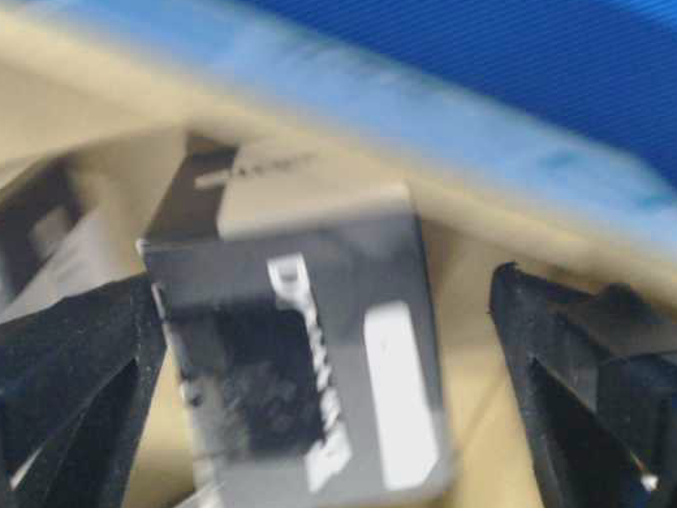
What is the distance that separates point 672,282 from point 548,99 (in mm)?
72

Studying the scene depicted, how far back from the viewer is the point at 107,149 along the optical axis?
0.190 meters

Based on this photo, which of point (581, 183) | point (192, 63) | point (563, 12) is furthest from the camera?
point (563, 12)

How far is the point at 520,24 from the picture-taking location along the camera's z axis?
0.183 meters

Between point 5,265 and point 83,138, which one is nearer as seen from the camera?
point 5,265

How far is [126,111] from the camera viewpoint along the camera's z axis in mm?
187

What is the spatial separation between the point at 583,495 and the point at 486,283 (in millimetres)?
84

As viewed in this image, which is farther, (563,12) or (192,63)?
(563,12)

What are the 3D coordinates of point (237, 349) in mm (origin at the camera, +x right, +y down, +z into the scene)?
(-16, 15, 131)

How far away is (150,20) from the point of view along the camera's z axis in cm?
14.4

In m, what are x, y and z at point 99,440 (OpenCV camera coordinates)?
(-0.038, 0.030, 0.133)

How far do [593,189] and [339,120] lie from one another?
49mm

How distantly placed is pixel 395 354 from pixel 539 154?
52mm

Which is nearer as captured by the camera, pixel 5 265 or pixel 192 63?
pixel 192 63

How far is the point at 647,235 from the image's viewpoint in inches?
5.22

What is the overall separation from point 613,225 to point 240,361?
61 mm

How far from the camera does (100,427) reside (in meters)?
0.135

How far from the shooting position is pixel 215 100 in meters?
0.120

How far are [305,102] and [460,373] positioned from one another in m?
0.105

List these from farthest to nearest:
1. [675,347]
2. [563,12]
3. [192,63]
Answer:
[563,12] > [192,63] > [675,347]

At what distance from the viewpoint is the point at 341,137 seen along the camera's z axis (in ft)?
0.400

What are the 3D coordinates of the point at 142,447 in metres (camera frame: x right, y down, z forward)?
(-0.051, 0.051, 0.220)

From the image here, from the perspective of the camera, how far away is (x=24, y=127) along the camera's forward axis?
188mm
